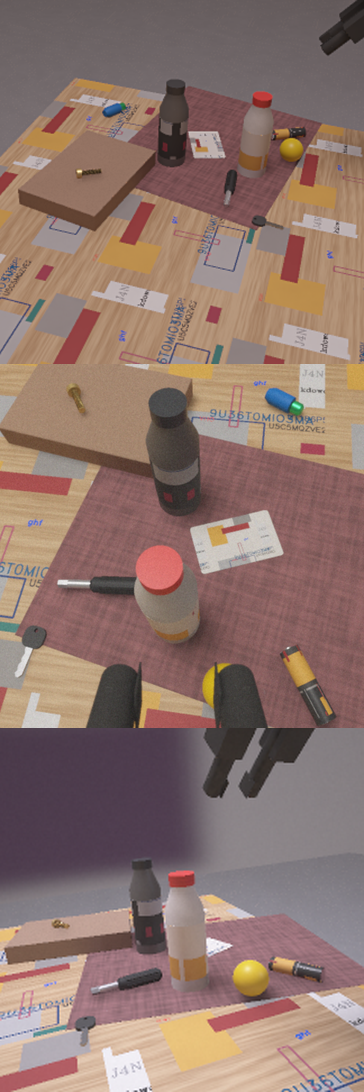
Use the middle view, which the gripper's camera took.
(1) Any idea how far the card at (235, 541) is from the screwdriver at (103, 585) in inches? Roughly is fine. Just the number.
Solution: 6
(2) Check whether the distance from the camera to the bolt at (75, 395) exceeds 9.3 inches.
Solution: yes
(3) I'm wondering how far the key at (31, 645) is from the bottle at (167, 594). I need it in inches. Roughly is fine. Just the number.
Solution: 7
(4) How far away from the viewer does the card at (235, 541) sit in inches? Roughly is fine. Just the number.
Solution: 16
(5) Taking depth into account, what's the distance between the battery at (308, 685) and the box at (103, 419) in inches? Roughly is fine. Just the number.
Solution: 14
